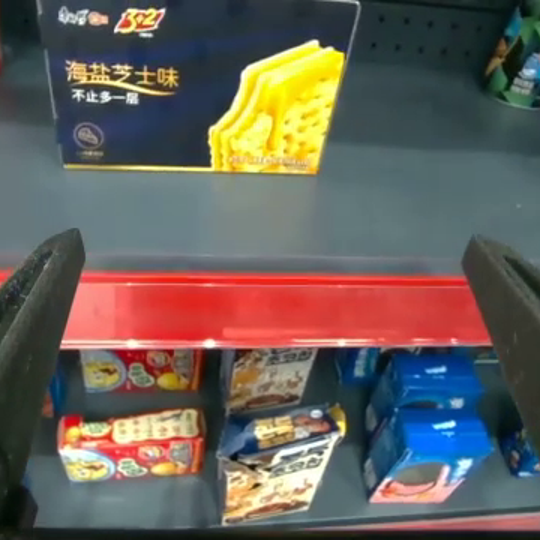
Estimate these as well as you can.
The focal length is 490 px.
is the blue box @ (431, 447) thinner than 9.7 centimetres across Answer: no
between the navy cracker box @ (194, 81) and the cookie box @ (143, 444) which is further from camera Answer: the cookie box
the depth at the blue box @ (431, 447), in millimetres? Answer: roughly 491 millimetres
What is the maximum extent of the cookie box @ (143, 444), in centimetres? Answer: roughly 14.7 centimetres
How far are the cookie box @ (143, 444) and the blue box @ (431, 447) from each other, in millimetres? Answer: roughly 295 millimetres
